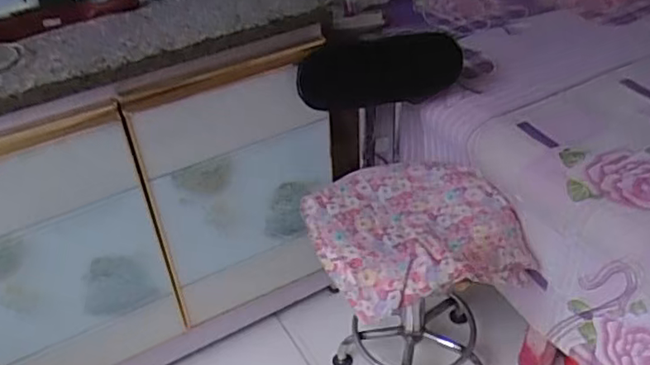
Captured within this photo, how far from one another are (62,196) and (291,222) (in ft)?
1.65

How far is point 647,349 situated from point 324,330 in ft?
2.46

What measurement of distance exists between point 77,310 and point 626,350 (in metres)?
1.02

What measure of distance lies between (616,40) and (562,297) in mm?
680

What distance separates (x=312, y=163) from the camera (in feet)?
4.19

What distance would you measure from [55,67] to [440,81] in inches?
28.48

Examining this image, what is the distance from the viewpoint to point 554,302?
1.16 metres

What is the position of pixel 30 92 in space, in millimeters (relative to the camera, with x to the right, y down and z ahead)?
(-441, -135, 899)

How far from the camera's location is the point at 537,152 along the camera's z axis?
112.1 cm

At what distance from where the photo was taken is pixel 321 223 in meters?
1.15

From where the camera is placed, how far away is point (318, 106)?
118.2 cm

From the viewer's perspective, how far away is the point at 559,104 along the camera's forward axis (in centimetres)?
123.7

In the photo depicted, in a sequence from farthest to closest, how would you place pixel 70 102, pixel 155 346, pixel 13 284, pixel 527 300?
pixel 155 346 → pixel 527 300 → pixel 13 284 → pixel 70 102

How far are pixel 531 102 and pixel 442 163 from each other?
0.718 feet

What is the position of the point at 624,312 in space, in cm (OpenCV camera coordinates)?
(50.5, 21.9, 101.2)

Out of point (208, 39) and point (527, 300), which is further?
point (527, 300)

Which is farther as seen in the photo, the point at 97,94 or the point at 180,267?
the point at 180,267

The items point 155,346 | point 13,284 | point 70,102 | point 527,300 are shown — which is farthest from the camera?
point 155,346

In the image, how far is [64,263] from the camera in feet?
3.64

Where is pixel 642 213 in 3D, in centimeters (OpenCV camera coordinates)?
(50.5, 4.9, 95.7)

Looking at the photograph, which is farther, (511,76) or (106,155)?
(511,76)

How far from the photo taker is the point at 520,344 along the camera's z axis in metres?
1.42

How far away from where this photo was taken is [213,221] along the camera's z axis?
1.25m
